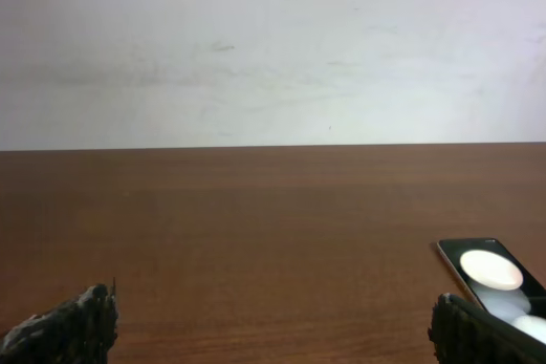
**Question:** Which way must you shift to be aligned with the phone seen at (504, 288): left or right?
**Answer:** Right.

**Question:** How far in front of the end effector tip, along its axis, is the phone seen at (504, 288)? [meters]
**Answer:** 0.179 meters.

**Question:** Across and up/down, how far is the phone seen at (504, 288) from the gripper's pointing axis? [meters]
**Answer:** Right 0.216 meters, then down 0.156 meters.

